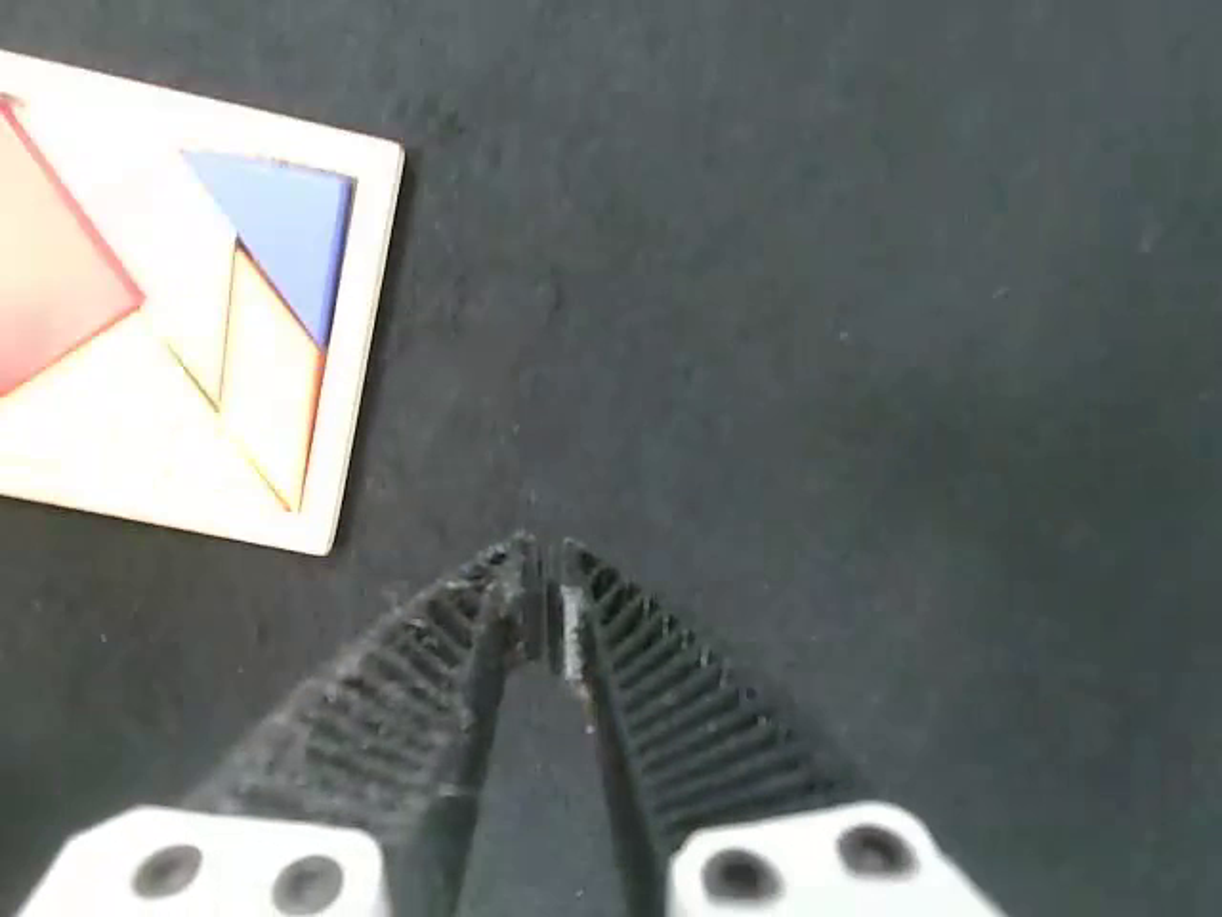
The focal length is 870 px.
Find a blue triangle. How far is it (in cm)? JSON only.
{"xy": [287, 211], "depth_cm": 24.7}
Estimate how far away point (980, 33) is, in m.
0.25
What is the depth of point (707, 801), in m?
0.08
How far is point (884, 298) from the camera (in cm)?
26.0
